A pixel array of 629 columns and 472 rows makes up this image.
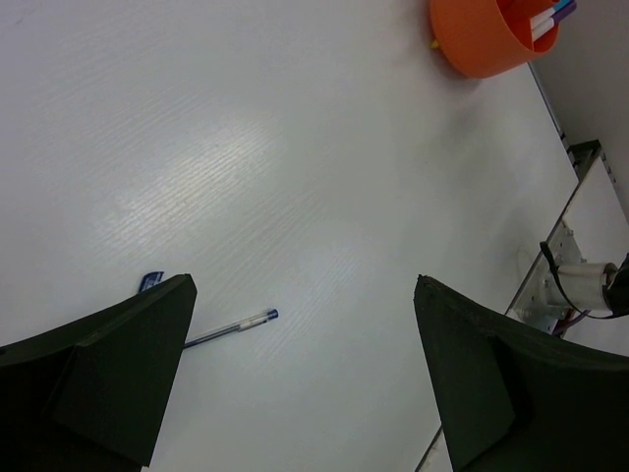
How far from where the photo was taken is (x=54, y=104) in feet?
0.85

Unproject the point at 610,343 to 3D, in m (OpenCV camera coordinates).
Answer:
(0.522, 0.191, 0.680)

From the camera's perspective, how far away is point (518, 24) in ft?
1.42

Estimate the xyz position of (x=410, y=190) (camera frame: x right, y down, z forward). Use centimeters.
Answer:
(10.5, -5.2, 43.7)

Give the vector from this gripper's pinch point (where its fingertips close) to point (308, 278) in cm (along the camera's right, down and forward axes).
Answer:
(-0.3, 2.0, 20.6)

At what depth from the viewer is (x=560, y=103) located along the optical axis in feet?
2.29

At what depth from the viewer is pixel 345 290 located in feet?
1.24

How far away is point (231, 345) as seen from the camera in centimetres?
31.1

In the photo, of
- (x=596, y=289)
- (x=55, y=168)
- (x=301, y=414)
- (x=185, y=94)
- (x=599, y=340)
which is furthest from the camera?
(x=599, y=340)

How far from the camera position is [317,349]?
0.35 metres

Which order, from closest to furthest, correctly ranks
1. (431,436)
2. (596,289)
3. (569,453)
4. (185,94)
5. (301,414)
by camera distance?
1. (569,453)
2. (185,94)
3. (301,414)
4. (431,436)
5. (596,289)

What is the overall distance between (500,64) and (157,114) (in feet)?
1.27

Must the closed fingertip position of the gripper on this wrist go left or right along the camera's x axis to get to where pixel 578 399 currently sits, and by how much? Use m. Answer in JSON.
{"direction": "right", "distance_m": 0.045}

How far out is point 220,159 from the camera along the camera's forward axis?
1.045ft

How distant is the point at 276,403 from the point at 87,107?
272 mm

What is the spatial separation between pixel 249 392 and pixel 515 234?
1.411 feet

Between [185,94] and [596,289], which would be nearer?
[185,94]

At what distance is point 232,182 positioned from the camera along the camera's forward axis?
32.3 centimetres

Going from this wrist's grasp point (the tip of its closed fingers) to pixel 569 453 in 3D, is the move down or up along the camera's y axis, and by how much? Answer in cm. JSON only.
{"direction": "down", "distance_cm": 1.7}

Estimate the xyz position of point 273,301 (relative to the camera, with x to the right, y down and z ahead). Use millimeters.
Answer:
(-39, 56, 335)

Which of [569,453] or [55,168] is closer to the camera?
[569,453]

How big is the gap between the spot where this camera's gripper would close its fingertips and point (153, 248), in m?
0.18

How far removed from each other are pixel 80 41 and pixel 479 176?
456 millimetres

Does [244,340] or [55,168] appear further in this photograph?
[244,340]

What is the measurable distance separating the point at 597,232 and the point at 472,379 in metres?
0.75

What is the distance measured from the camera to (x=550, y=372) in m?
0.06

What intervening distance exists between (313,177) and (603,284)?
41.6 cm
